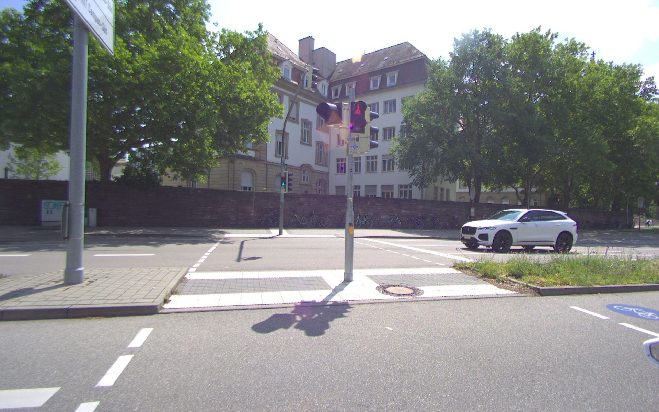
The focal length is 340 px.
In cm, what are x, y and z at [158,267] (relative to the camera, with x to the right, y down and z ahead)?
(-328, 107, 639)

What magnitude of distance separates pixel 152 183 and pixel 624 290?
68.6 ft

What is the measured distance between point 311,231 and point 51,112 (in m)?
12.8

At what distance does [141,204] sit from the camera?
64.3 ft

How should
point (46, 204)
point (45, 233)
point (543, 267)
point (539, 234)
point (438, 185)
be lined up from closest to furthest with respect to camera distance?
point (543, 267) → point (539, 234) → point (45, 233) → point (46, 204) → point (438, 185)

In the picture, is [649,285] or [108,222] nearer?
[649,285]

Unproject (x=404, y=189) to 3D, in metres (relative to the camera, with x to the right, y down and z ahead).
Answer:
(8.32, -2.06, 38.55)

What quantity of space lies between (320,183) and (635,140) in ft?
107

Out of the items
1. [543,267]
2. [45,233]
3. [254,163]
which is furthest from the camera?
[254,163]

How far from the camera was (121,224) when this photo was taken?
63.0 feet

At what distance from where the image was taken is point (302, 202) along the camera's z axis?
2326 cm

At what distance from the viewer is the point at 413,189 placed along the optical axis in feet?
124

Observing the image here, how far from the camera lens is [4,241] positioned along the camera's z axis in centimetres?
1171

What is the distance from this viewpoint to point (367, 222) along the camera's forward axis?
24.9 metres

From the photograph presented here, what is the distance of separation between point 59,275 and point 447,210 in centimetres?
2687

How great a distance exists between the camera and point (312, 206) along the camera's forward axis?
23486mm

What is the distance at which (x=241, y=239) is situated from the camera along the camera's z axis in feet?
48.3

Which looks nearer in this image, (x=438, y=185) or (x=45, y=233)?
(x=45, y=233)

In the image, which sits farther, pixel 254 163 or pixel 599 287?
pixel 254 163

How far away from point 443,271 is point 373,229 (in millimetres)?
14480

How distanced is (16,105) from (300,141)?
98.9 ft

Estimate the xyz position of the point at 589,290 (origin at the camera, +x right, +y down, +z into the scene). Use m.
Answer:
(4.52, 1.39, 5.94)

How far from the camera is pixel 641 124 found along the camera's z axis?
27890mm
